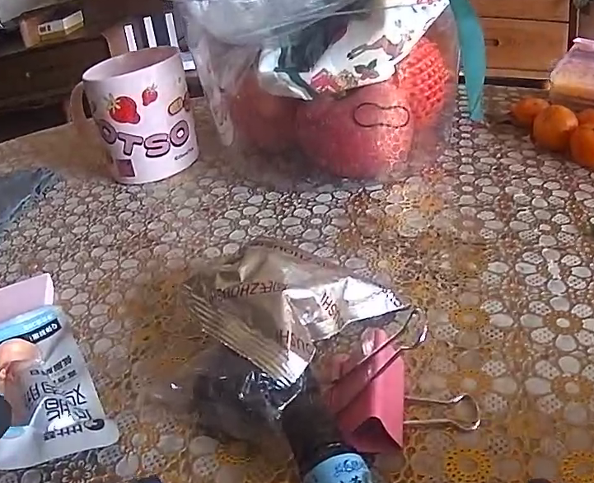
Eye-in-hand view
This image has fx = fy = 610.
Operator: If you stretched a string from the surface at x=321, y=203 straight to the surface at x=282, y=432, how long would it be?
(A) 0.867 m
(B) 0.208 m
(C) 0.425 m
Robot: B
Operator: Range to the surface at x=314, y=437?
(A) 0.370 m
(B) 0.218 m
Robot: B
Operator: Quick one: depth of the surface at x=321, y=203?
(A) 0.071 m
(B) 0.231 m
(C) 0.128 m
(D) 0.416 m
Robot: D
